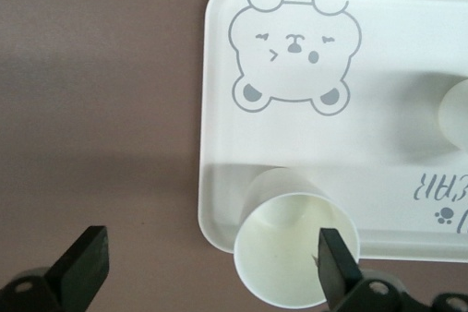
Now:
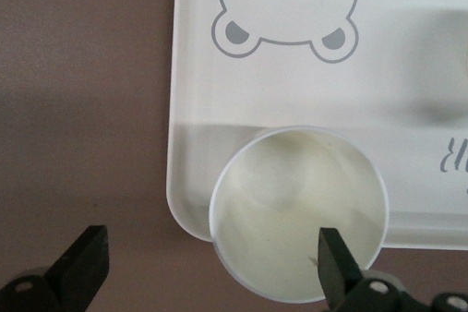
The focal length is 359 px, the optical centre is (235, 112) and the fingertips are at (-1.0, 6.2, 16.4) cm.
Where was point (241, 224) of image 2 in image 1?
[254, 244]
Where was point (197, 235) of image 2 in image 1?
[219, 247]
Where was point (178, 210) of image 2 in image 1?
[206, 227]
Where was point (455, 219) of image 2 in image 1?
[425, 235]
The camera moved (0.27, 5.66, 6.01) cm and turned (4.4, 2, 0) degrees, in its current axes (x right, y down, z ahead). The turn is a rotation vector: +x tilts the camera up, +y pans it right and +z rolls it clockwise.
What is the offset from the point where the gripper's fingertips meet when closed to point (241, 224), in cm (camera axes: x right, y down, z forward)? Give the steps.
Match in image 1: (254, 244)
Lens distortion: small
Corrected for the turn = (254, 244) rotated by (-4.4, -2, 0) degrees = (242, 276)
Parallax in y = 276 - 224 = 52 px
Pixels from centre = 276 - 112 = 164 px
Depth = (focal length * move down - pixels from centre * move ahead) / parallax = (359 * 5.66 - 164 * 6.01) / 52 = (2031.94 - 985.64) / 52 = 1046.3 / 52 = 20.1 cm
Right of the camera = (x - centre x) * depth / focal length = (241 - 235) * 20.1 / 359 = 0.3 cm
Down from the camera = (y - centre y) * depth / focal length = (224 - 112) * 20.1 / 359 = 6.3 cm
Offset = (right, down, depth) - fingertips = (0.3, 6.3, 20.1) - (-1.0, 6.2, 16.4) = (1.3, 0.1, 3.7) cm
Is that point where the fingertips would close? no
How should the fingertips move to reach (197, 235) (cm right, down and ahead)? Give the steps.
Match in image 1: (219, 247)
Lens distortion: small
Corrected for the turn = (219, 247) rotated by (-4.4, -2, 0) degrees = (206, 280)
Parallax in y = 280 - 235 = 45 px
Pixels from centre = 280 - 112 = 168 px
Depth = (focal length * move down - pixels from centre * move ahead) / parallax = (359 * 5.66 - 168 * 6.01) / 45 = (2031.94 - 1009.68) / 45 = 1022.26 / 45 = 22.7 cm
Right of the camera = (x - centre x) * depth / focal length = (197 - 235) * 22.7 / 359 = -2.4 cm
Down from the camera = (y - centre y) * depth / focal length = (235 - 112) * 22.7 / 359 = 7.8 cm
Offset = (right, down, depth) - fingertips = (-2.4, 7.8, 22.7) - (-1.0, 6.2, 16.4) = (-1.4, 1.6, 6.3) cm
Is that point where the fingertips would close? no
